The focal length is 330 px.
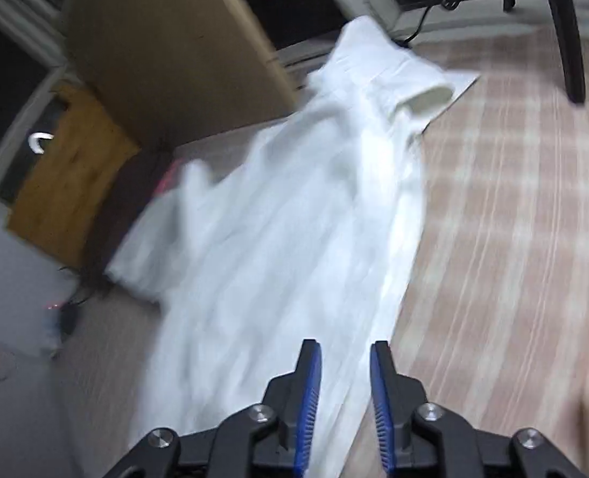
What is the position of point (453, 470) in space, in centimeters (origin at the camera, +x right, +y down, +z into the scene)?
(3.1, 4.8, 5.0)

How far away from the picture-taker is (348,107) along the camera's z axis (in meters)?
0.267

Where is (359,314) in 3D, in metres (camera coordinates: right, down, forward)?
(0.041, 0.048, 0.205)

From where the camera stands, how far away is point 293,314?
0.233 meters

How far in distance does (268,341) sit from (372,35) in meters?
0.292

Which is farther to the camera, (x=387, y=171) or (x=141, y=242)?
(x=141, y=242)

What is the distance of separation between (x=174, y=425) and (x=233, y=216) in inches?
8.37

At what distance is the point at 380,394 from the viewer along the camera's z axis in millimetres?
88

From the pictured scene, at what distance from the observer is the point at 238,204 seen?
0.338 meters

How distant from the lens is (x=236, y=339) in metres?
0.253

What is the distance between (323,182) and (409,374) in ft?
0.540

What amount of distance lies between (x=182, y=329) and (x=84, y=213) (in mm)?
606

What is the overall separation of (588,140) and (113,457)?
2.050 ft

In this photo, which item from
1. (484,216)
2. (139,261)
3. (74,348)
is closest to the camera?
(484,216)

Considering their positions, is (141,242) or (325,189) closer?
(325,189)

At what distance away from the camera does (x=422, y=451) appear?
63 millimetres

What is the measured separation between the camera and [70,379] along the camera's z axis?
0.580 meters

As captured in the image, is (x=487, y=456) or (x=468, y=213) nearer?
(x=487, y=456)

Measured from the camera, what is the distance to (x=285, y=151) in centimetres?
32.2

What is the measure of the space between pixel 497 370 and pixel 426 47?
0.347 metres

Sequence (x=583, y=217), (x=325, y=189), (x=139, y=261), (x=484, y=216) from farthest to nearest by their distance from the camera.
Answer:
(x=139, y=261)
(x=325, y=189)
(x=484, y=216)
(x=583, y=217)

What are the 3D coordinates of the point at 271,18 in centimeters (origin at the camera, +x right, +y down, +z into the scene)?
(-5.1, -35.4, 44.5)

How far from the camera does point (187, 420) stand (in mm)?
250
